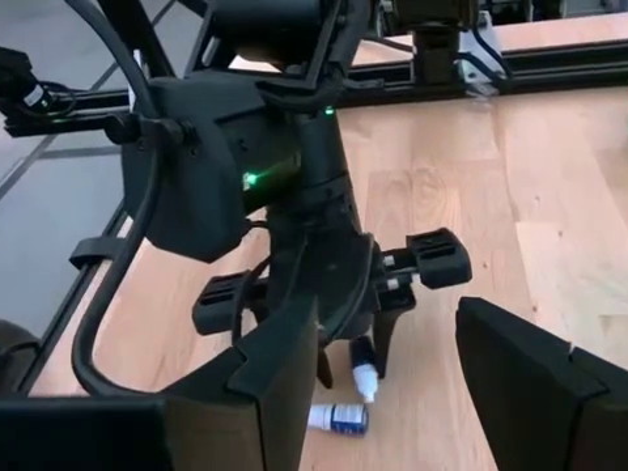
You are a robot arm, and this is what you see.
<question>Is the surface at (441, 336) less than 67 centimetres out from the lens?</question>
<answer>Yes</answer>
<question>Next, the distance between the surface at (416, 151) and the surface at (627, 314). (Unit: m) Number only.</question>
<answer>0.261</answer>
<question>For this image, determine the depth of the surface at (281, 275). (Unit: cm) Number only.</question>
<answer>23.5</answer>
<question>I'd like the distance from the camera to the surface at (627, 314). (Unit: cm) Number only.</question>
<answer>30.2</answer>
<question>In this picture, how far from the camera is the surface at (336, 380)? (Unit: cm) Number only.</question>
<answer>32.2</answer>
